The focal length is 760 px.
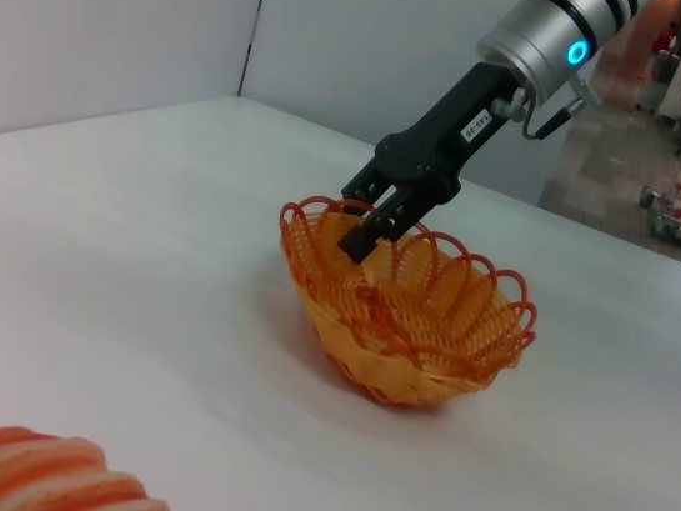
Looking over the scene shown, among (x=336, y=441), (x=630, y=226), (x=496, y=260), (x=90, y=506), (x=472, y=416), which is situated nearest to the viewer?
(x=90, y=506)

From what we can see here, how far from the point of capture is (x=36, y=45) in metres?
0.545

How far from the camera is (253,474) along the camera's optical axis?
0.297 m

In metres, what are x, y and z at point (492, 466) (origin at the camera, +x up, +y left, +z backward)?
(-0.096, -0.069, -0.346)

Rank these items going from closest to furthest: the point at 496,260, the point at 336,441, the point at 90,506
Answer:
the point at 90,506, the point at 336,441, the point at 496,260

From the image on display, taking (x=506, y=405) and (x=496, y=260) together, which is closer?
(x=506, y=405)

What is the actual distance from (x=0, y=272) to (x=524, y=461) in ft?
0.879

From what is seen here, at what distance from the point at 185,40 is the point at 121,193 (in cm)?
26.2

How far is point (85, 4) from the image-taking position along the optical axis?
0.576 metres

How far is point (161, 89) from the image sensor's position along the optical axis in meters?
0.716

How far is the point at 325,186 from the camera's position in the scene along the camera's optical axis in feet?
2.142

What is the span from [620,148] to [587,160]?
672 mm

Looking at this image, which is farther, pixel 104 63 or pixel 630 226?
pixel 630 226

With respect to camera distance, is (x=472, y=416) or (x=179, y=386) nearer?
(x=179, y=386)

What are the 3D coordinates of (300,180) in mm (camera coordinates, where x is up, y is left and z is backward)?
(64, 34, -648)

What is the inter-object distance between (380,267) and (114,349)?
16.5cm

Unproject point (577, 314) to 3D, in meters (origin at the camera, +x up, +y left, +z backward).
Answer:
(-0.042, -0.170, -0.546)

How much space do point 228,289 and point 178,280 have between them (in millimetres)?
28

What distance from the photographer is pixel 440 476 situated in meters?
0.328

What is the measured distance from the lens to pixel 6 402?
295mm

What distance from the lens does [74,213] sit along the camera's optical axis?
0.463 m

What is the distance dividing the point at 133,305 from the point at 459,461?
176mm

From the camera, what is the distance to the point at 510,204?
778 mm
